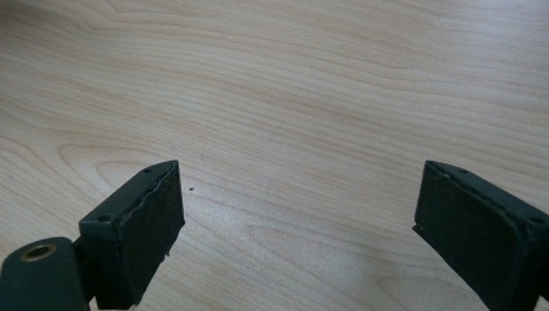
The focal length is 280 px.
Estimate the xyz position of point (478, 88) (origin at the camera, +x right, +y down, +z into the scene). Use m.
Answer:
(0.121, -0.039, 0.165)

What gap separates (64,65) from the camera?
7.45 inches

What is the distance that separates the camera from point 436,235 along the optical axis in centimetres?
8.8

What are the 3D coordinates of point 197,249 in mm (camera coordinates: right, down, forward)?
(-34, 41, 123)

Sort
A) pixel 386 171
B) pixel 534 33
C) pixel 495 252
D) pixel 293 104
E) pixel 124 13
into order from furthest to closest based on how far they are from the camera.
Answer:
pixel 124 13 > pixel 534 33 > pixel 293 104 > pixel 386 171 > pixel 495 252

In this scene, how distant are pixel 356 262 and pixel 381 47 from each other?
140 millimetres

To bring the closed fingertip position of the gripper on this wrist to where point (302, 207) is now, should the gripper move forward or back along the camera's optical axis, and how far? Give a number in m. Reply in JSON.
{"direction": "forward", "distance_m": 0.019}

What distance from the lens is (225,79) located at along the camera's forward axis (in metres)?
0.176

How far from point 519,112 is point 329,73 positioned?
0.353ft

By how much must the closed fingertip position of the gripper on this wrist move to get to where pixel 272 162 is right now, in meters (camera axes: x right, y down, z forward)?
(-0.010, -0.003, 0.032)

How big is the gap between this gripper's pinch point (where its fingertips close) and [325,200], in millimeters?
29

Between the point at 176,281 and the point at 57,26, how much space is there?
0.218 m

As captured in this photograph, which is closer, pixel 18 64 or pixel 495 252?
pixel 495 252

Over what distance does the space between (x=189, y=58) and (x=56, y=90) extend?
0.086 metres

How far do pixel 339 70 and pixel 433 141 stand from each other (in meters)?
0.069

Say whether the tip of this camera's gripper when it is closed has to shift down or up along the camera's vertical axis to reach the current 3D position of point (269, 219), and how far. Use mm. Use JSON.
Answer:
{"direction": "down", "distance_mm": 23}

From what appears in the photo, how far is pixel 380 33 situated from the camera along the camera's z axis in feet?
0.637

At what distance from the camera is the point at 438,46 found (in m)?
0.185

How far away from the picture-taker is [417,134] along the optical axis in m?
0.150

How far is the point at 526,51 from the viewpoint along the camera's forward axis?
180 millimetres

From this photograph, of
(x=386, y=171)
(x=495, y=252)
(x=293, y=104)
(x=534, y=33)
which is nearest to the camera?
(x=495, y=252)

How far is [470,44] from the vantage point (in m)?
0.185

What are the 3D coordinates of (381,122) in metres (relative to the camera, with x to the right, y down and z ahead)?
(0.059, -0.018, 0.155)

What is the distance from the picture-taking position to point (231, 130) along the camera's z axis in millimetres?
156

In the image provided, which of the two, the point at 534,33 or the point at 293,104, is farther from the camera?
the point at 534,33

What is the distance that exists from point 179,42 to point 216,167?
4.25 inches
